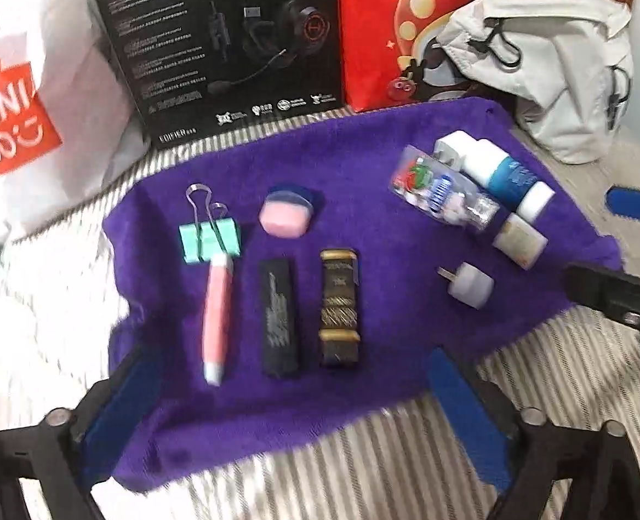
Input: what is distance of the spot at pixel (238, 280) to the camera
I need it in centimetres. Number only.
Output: 22.5
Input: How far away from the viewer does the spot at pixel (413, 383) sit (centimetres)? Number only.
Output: 18.3
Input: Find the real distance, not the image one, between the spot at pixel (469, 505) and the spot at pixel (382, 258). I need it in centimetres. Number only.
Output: 17.3
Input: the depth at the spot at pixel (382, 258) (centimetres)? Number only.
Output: 23.0
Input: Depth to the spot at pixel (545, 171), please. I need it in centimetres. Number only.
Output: 22.9
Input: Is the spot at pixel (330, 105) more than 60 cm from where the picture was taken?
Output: no
